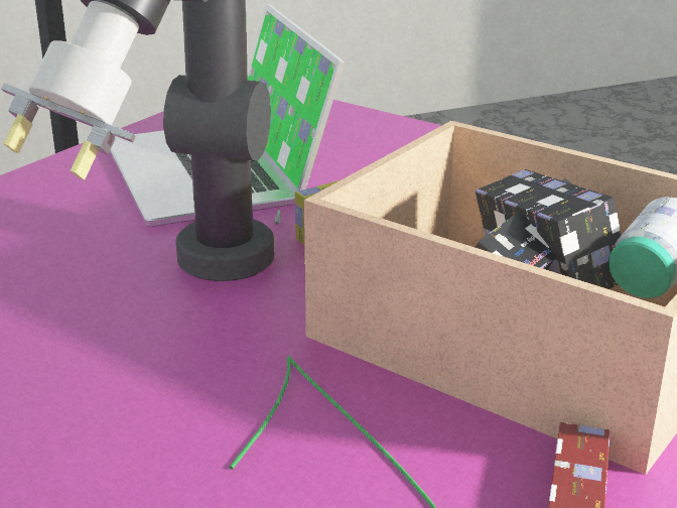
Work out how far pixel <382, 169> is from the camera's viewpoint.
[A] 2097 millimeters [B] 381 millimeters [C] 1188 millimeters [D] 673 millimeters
C

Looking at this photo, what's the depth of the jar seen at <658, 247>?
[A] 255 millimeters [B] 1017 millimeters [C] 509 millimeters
B

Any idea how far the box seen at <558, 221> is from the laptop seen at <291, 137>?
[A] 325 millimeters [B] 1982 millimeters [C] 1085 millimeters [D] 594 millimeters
D

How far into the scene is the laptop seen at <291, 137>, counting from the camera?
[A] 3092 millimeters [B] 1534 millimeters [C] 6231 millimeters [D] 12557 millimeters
B

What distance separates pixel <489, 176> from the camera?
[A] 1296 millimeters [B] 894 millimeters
A

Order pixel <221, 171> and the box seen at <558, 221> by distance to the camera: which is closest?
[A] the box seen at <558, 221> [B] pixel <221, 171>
A

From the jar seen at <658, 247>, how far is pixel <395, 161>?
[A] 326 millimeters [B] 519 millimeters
A

